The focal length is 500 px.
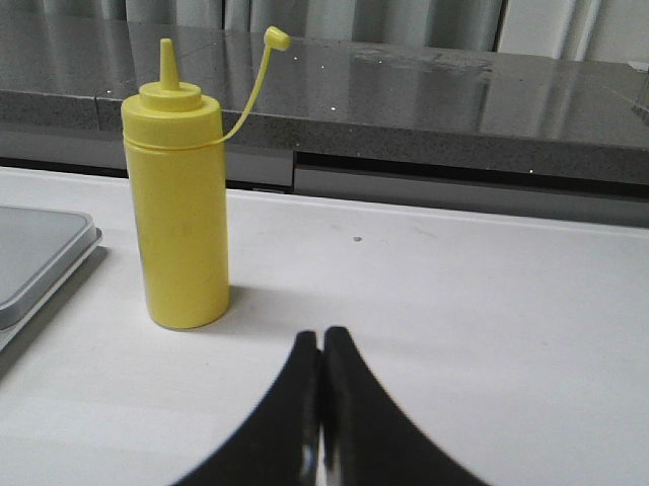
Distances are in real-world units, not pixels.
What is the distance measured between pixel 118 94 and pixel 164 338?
33.9cm

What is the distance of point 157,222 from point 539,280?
1.117ft

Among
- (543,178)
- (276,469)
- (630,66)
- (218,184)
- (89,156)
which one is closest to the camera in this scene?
(276,469)

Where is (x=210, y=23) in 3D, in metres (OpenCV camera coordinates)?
(-0.242, -0.454, 1.098)

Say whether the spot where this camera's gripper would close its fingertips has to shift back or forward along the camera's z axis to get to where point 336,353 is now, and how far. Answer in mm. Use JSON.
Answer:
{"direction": "back", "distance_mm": 18}

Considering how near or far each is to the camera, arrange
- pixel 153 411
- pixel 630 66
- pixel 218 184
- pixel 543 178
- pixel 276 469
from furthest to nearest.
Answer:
pixel 630 66 > pixel 543 178 > pixel 218 184 > pixel 153 411 > pixel 276 469

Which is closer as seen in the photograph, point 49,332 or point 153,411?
point 153,411

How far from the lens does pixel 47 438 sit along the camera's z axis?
0.283m

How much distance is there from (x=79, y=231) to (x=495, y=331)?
346 mm

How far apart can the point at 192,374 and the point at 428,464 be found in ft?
0.964

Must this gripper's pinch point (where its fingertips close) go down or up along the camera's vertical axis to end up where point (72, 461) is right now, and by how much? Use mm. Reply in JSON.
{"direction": "down", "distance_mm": 93}

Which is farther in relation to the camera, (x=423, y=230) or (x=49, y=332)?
(x=423, y=230)

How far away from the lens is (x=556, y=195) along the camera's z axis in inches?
22.51

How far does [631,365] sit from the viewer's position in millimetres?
368

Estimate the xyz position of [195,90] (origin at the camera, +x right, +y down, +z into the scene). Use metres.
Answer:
(-0.079, -0.088, 0.314)

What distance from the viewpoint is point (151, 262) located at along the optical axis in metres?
0.337

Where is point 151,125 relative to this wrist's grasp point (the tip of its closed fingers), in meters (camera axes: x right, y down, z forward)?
(-0.102, -0.094, 0.177)

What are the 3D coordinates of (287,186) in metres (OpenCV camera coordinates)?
(-0.041, -0.054, 0.608)

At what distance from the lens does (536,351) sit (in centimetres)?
37.4

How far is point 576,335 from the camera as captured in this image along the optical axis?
394mm

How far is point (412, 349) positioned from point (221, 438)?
150 millimetres

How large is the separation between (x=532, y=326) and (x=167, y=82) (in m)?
0.325

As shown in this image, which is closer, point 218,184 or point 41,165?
point 218,184

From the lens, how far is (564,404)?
0.330m

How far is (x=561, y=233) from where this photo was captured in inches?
21.60

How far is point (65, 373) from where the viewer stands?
0.327m

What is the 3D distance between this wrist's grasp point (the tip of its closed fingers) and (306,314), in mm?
284
